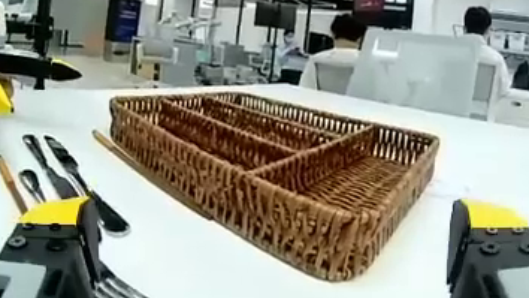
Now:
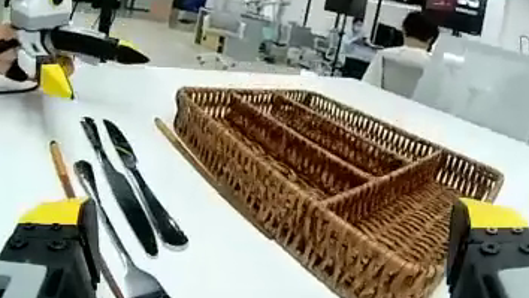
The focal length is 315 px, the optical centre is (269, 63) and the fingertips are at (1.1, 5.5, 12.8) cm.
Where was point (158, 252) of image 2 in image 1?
[102, 239]
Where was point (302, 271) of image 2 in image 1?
[243, 243]
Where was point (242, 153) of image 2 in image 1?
[173, 143]
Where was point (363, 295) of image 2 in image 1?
[307, 256]
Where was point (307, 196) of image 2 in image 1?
[233, 168]
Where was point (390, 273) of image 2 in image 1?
[325, 224]
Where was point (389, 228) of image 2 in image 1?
[328, 199]
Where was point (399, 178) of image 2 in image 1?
[329, 151]
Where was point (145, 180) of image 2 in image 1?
[86, 181]
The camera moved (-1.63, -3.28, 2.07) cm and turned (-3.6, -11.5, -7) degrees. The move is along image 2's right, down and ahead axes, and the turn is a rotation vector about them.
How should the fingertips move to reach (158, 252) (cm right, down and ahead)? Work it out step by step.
Same point in image 1: (102, 239)
Lens distortion: large, but it mostly cancels out here
Without the rotation = (102, 239) rotated by (3.6, 11.5, 7) degrees = (163, 185)
Shift in y = 185 - 252 = -67 px
Pixels from centre = 185 - 63 = 122 px
Depth = (focal length * move down - pixels from centre * move ahead) / shift = (315 * (-3.28) - 122 * 2.07) / (-67) = (-1033.2 - 252.54) / (-67) = -1285.74 / (-67) = 19.2 cm
Right of the camera ≈ -8.2 cm
Down from the camera ≈ 14.1 cm
From the fingertips = (right, down, depth) - fingertips = (-8.2, 14.1, 19.2) - (1.1, 5.5, 12.8) = (-9.3, 8.6, 6.4) cm
Between the fingers? no
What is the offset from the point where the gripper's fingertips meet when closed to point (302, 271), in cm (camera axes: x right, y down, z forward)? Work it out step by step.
Same point in image 1: (243, 243)
Lens distortion: too large to triangulate
Depth by eye ≈ 19.6 cm
Right of the camera ≈ 2.5 cm
Down from the camera ≈ 15.5 cm
From the fingertips = (right, down, depth) - fingertips = (2.5, 15.5, 19.6) - (1.1, 5.5, 12.8) = (1.4, 10.0, 6.8) cm
Between the fingers? no
